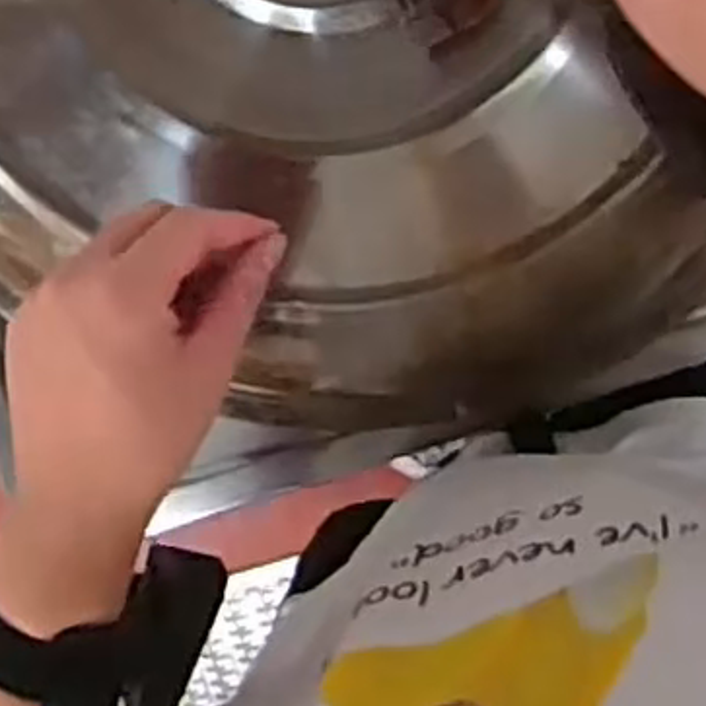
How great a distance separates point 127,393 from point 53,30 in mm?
192

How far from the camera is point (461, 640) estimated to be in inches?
17.09

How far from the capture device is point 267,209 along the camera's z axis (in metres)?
0.587

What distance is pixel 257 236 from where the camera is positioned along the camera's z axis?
0.496m

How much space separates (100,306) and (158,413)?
0.161ft

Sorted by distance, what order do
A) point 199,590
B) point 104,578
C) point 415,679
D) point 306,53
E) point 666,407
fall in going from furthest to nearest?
point 666,407 > point 306,53 > point 199,590 > point 104,578 > point 415,679

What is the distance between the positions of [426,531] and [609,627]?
12.1 centimetres

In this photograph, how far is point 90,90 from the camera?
55.7 centimetres

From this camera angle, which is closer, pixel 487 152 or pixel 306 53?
pixel 306 53

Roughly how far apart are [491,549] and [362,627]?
0.197ft

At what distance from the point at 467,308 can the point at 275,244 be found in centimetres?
10.7

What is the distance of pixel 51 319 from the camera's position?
1.483 ft

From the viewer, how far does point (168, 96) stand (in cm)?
53.5

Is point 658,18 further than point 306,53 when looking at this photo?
No

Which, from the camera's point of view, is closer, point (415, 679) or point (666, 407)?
point (415, 679)

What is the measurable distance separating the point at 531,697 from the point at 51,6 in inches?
14.23

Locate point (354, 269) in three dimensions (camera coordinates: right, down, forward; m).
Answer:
(0.002, -0.062, 0.896)

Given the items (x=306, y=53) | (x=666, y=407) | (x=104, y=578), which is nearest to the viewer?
(x=104, y=578)

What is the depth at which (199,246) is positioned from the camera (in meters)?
0.468

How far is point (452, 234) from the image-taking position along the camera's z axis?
87.0cm

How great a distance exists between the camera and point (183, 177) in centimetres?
59.9

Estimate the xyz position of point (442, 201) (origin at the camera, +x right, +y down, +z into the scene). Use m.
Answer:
(0.064, -0.109, 0.865)

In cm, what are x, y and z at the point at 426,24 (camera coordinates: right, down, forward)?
(3.1, -14.0, 50.8)
